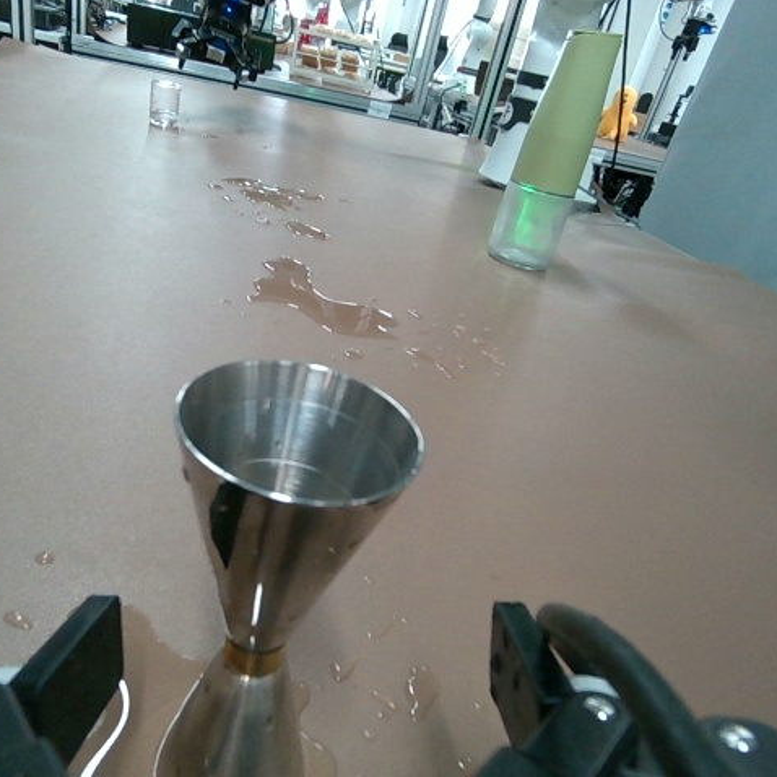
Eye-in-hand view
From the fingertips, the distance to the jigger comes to 2.1 inches.
